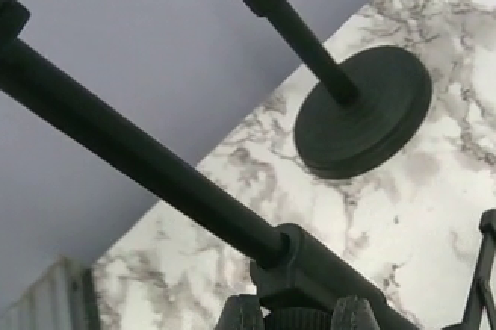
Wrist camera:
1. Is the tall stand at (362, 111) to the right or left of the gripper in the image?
Right.
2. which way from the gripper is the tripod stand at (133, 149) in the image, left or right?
Left.
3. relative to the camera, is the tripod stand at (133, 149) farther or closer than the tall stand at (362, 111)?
Closer.
